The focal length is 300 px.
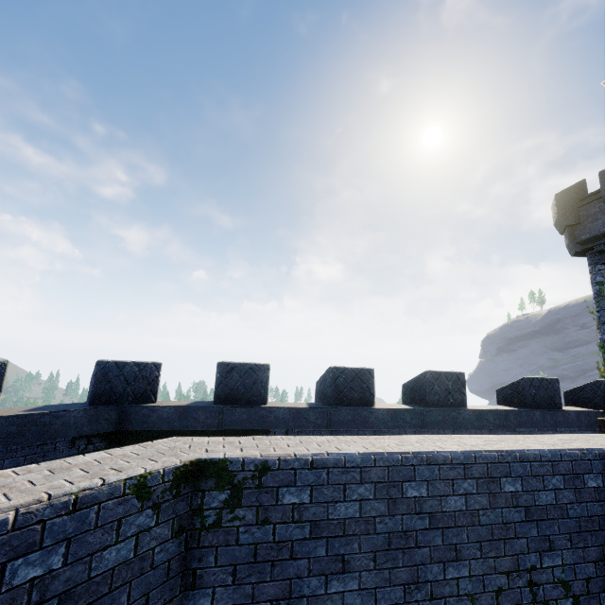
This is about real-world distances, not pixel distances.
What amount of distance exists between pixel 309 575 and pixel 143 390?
545 centimetres

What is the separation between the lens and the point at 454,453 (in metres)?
4.12

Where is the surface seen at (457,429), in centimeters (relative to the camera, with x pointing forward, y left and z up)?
(850, -434, -357)

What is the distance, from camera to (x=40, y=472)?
278cm

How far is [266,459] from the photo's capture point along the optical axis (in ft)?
11.7

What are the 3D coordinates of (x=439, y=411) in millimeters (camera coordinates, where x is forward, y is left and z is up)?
(8477, -3828, -3060)

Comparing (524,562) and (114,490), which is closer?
(114,490)

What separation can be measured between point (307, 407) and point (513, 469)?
448 cm

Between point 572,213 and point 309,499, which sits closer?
point 309,499

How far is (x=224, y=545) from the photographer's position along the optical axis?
331 centimetres

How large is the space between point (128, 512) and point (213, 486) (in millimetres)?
879

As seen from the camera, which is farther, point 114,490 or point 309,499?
point 309,499

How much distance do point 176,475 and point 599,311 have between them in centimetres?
1855

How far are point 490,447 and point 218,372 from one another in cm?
587

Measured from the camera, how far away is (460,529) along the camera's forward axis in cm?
392

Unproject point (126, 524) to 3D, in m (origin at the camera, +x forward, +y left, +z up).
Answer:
(2.74, 1.59, -2.01)

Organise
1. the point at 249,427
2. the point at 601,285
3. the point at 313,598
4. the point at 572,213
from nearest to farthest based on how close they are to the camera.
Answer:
1. the point at 313,598
2. the point at 249,427
3. the point at 601,285
4. the point at 572,213

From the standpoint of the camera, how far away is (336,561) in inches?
139

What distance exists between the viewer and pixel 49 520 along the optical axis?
2.29 meters

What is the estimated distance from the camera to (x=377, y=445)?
4.24 meters

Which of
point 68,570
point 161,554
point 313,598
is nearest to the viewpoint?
point 68,570

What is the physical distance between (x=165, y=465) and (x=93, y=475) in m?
0.63

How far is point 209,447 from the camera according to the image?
379 centimetres
